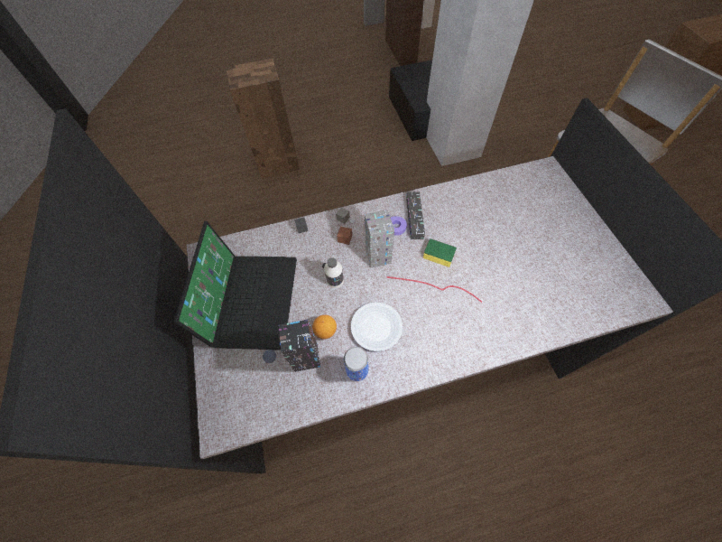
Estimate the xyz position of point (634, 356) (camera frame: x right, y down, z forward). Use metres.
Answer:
(1.424, 0.443, 1.925)

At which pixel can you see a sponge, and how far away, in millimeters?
[439,252], 1242 millimeters

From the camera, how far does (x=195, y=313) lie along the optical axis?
3.419 ft

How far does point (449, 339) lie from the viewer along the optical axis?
3.719 feet

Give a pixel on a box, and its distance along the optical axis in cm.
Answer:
(379, 238), 111.9 cm

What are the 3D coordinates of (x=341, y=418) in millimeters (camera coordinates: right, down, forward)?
(-95, 722, 1811)

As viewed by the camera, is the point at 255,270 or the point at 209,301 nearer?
the point at 209,301

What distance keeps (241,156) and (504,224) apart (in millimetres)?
2074

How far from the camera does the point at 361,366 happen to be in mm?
977

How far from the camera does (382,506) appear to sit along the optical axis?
5.342 feet

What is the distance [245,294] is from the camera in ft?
3.98

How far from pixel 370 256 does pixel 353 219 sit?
0.728 feet

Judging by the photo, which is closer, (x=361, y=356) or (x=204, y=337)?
(x=361, y=356)

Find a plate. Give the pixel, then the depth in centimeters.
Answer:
(376, 326), 115.5 centimeters

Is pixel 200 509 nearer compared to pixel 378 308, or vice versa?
pixel 378 308

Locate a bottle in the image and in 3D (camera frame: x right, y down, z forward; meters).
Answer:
(334, 273), at (-0.083, 0.007, 1.152)

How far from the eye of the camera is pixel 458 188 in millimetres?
1430

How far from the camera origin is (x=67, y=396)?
0.62m

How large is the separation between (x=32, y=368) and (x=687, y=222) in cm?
153.1

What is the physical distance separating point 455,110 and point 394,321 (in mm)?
1618

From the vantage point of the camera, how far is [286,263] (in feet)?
4.16
